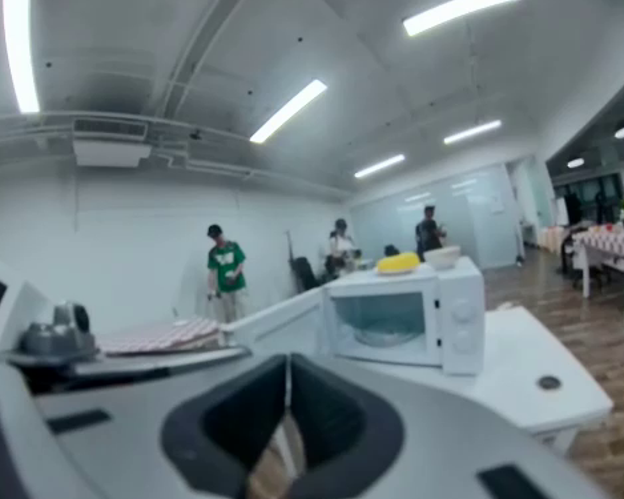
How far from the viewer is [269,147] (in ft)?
12.677

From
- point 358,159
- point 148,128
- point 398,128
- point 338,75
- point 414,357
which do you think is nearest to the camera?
point 414,357

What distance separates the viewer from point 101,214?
6.178ft

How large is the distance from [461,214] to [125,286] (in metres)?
6.689

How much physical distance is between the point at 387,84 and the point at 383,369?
13.841ft

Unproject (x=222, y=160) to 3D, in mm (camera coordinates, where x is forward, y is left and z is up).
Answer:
(3203, 1552, 1614)

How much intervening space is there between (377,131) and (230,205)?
3.902 meters

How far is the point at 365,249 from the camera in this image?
19.284 ft

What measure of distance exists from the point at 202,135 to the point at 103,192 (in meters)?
1.789

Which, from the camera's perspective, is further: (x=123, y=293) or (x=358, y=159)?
(x=358, y=159)

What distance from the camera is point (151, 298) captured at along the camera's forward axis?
2.228 meters

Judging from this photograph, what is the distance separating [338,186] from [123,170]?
521.1cm

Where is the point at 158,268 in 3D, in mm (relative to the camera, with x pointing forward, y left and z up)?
(2392, 2193, -257)

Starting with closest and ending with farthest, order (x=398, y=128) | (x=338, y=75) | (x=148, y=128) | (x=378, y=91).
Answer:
1. (x=148, y=128)
2. (x=338, y=75)
3. (x=378, y=91)
4. (x=398, y=128)

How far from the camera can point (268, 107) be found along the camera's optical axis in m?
2.938

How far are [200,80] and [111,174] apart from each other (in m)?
1.882

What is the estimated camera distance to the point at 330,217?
5.812 m

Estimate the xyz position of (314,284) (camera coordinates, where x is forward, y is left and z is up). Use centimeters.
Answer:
(428.2, -6.4, -74.3)

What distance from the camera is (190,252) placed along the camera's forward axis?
279.9cm

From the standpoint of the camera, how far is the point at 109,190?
1991mm

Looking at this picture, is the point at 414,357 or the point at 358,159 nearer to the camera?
the point at 414,357

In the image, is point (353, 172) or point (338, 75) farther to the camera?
point (353, 172)

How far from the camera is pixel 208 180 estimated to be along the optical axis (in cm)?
324.7
